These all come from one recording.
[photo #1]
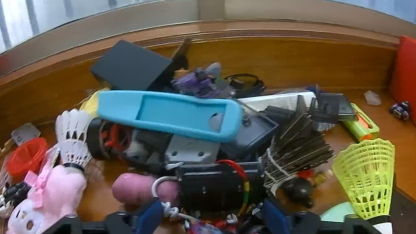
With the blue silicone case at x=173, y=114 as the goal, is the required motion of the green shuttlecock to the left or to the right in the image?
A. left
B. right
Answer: A
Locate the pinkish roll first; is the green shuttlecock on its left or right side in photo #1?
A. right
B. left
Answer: A
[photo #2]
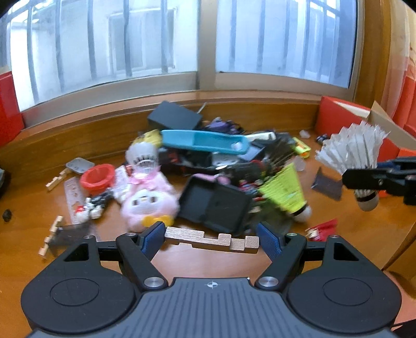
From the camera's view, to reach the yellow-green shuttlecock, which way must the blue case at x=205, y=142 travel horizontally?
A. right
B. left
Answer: A
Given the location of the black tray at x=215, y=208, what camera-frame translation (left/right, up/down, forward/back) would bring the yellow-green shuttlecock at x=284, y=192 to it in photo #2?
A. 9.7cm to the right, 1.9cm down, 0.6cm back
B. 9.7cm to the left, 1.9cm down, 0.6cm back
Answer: B
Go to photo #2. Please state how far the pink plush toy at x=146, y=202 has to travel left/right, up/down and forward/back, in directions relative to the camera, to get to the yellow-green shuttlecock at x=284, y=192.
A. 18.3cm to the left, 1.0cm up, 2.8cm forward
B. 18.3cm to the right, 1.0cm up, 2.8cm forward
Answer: B
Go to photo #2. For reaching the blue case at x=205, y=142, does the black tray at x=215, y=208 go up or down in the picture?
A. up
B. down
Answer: A
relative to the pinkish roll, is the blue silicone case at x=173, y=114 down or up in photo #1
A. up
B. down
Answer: A
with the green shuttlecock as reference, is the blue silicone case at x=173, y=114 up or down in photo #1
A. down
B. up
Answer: B
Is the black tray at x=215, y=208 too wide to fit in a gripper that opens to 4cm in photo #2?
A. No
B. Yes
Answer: B
